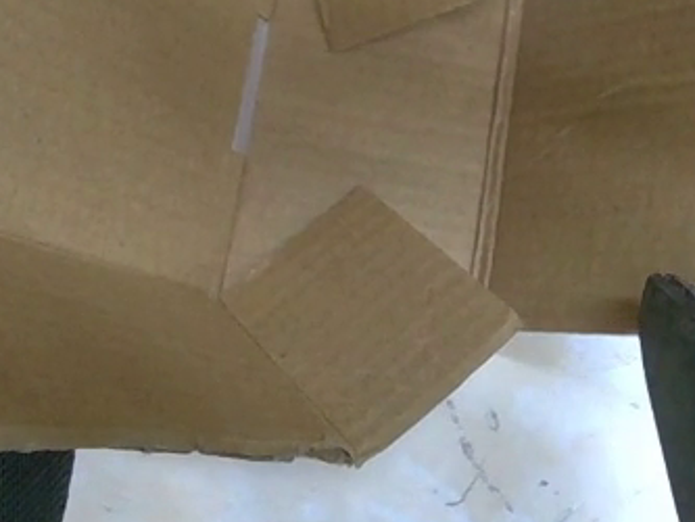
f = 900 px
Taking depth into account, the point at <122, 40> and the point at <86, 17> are 8 mm apart.
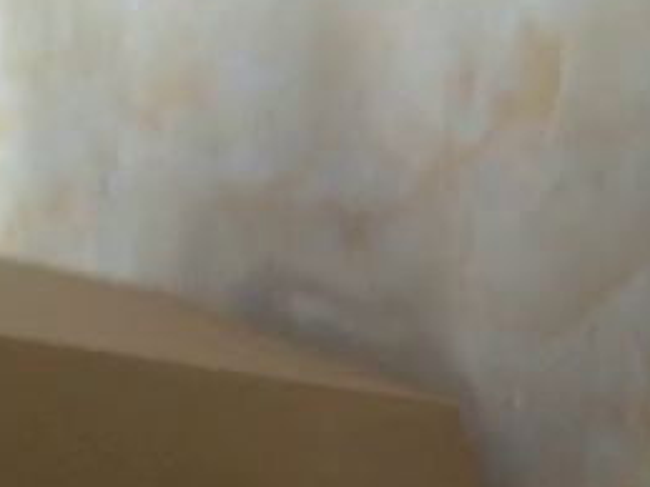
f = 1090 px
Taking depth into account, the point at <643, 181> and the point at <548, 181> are 20 mm apart.
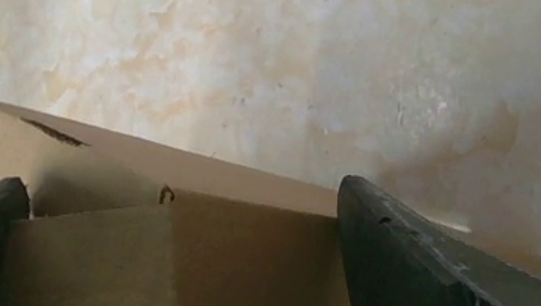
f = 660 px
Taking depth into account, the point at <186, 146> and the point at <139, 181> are 272 mm apart.
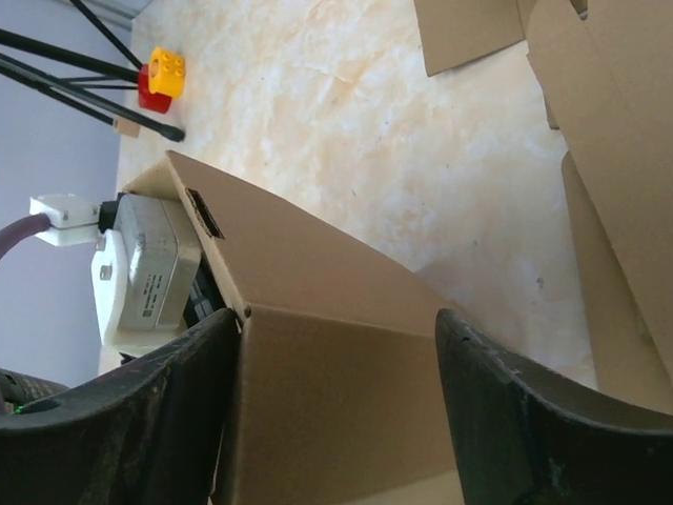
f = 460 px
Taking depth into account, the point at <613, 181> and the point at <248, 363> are 183 mm apart.
